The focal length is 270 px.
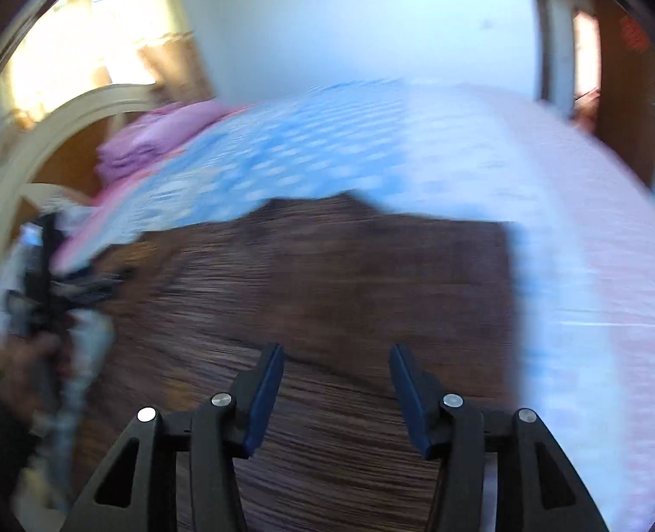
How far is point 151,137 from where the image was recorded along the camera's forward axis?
2.533 feet

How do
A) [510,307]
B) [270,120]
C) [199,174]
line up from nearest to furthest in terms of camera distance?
[510,307]
[199,174]
[270,120]

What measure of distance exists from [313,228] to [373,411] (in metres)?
0.18

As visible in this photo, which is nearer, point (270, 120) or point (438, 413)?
point (438, 413)

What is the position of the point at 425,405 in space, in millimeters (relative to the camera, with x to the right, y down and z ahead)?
(30, 43, 69)

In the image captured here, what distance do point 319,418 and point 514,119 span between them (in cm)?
75.5

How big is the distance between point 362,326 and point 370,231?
0.10m

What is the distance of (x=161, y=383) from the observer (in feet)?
0.59

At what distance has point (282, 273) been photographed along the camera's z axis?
0.23 meters

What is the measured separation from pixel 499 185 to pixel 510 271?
154mm

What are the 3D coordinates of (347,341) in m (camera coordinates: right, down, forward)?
(0.013, 0.051, 0.172)

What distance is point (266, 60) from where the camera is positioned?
5.094ft

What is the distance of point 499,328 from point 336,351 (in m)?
0.11

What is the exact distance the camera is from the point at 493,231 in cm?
21.0

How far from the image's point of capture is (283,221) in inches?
11.12

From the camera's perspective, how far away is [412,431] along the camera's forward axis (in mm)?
70

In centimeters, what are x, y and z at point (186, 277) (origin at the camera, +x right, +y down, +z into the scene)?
(-15.5, 1.1, 26.2)

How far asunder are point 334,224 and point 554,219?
0.26m

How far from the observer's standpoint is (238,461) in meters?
0.13

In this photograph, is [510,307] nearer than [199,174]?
Yes

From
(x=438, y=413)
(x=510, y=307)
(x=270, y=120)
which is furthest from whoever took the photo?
(x=270, y=120)

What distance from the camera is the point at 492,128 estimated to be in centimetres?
41.9
